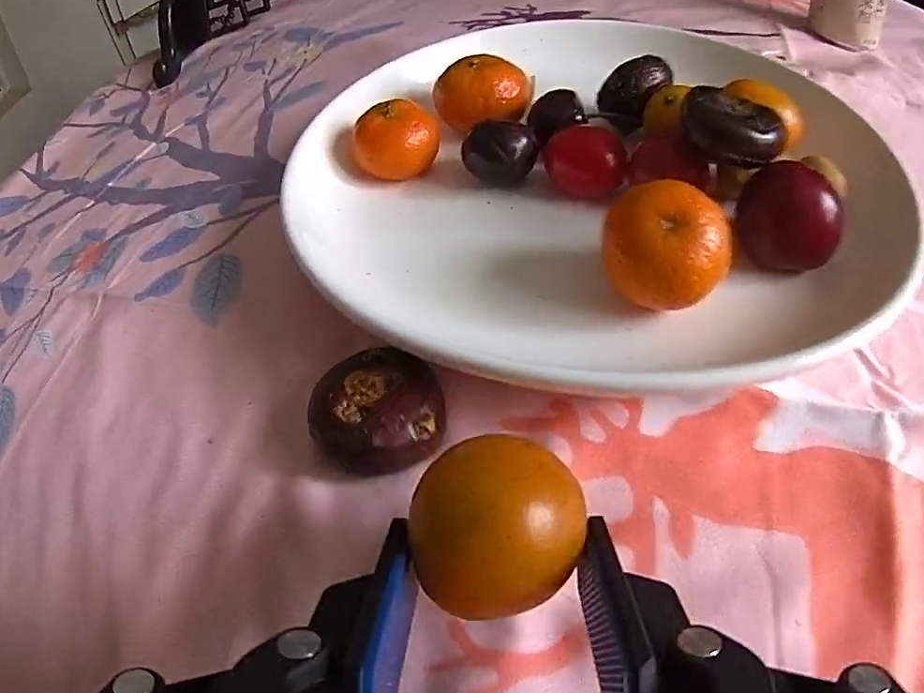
<question>I'd like to know the width of the small round brown fruit at (377, 414).
A: 3.9 cm
B: 7.2 cm</question>
<answer>A</answer>
<question>How far away from the viewer does the white plate at (475, 278) sit?
A: 29.3 cm
B: 20.0 cm</question>
<answer>B</answer>
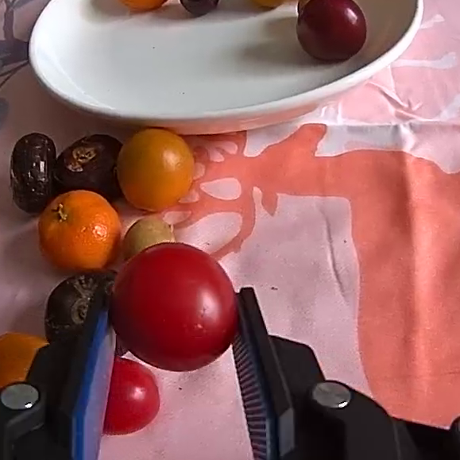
<question>I'd like to know the width of the red round fruit at (172, 305).
A: 4.2 cm
B: 2.9 cm</question>
<answer>B</answer>
<question>How far away from the viewer does the plate at (233, 68) sit?
A: 28.6 cm
B: 41.3 cm</question>
<answer>A</answer>
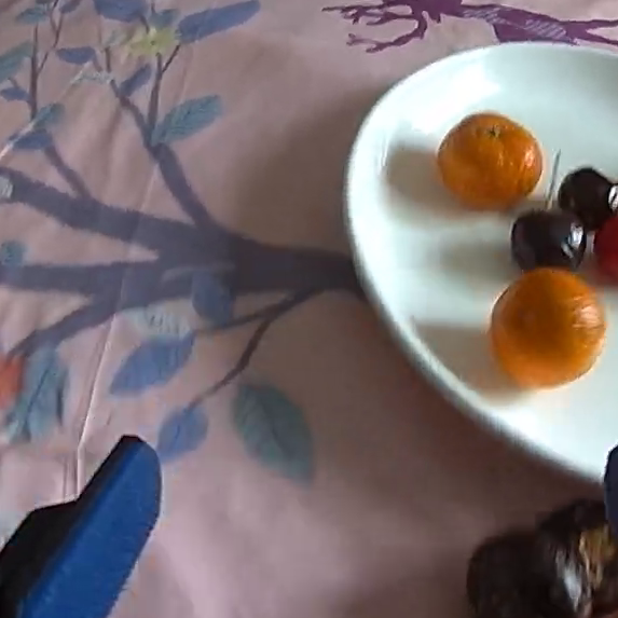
<question>I'd like to know the width of the orange fruit at (550, 321).
A: 16.1 cm
B: 8.0 cm
C: 2.0 cm
D: 4.0 cm</question>
<answer>D</answer>
<question>How far away from the viewer does the dark cherry at (592, 195) sit?
A: 7.2 cm
B: 27.5 cm
C: 14.1 cm
D: 3.7 cm</question>
<answer>B</answer>
